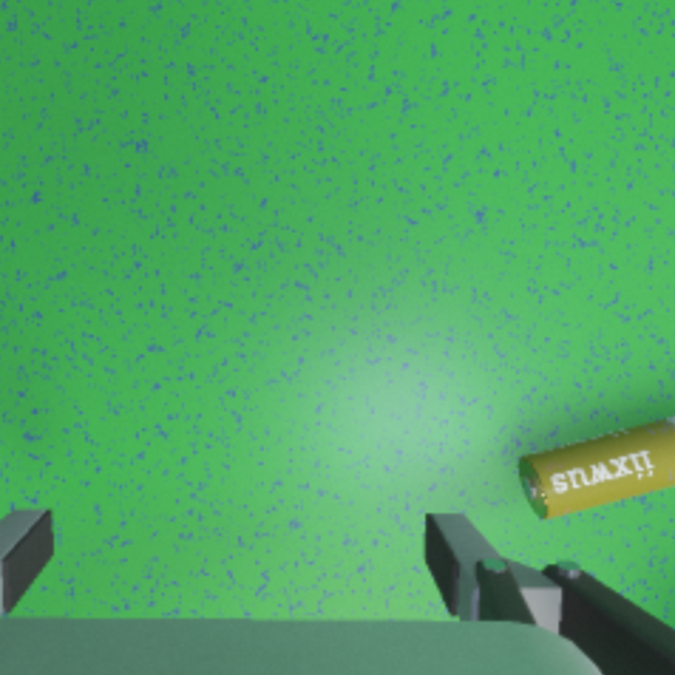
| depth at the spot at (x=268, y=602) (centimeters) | 19 |
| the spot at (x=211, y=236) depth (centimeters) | 19 |
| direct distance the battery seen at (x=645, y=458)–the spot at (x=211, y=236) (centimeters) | 13 |
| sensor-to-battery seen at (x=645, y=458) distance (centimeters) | 18 |
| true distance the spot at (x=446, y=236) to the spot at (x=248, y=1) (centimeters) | 9 |
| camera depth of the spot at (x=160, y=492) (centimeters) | 19 |
